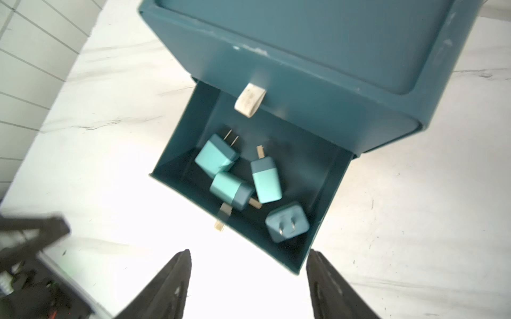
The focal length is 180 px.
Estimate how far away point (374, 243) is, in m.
0.268
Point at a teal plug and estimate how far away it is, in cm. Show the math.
Pixel: (265, 174)
Edges: (252, 176), (277, 171)
Span in the image = sqrt((277 - 252)^2 + (176 - 171)^2) = 25 px
Real span ≈ 3.2 cm
Depth = focal length * real span / span in the image = 180 * 3.2 / 25 = 23.0 cm
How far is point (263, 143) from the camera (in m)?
0.289
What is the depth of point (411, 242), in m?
0.260
